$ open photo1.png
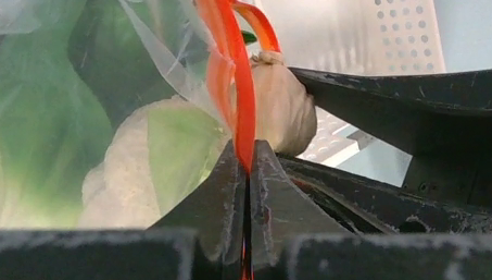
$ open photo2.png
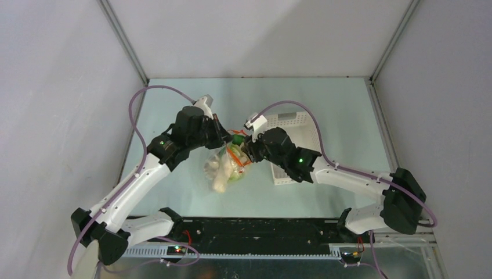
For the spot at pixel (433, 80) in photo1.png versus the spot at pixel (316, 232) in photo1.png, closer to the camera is the spot at pixel (316, 232) in photo1.png.
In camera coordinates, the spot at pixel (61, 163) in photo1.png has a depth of 10.7 in.
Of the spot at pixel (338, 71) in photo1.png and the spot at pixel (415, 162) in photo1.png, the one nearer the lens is the spot at pixel (415, 162) in photo1.png.
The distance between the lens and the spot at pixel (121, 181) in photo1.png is 6.9 in.
